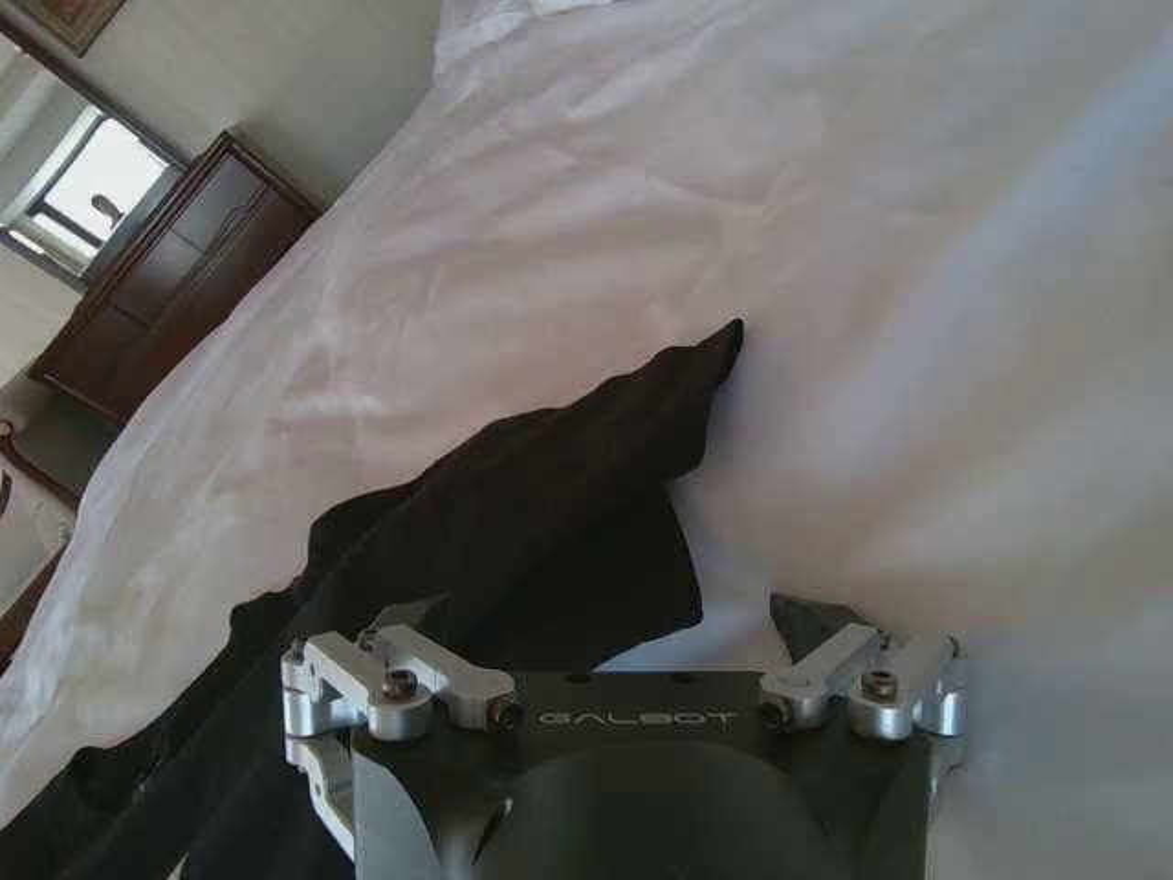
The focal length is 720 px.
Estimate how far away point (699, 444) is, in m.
0.24
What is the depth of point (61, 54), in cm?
264.8
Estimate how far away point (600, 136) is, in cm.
49.7
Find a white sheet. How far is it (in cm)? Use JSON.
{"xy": [922, 187], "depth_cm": 22.5}
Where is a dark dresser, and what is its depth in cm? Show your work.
Position in the image: (230, 219)
Endpoints: (68, 393), (272, 172)
Span in pixels = √((272 − 68)² + (393 − 172)²) = 301 px
Real span ≈ 114.1 cm
Distance = focal length × real span / span in pixels = 720 × 114.1 / 301 = 272.9 cm
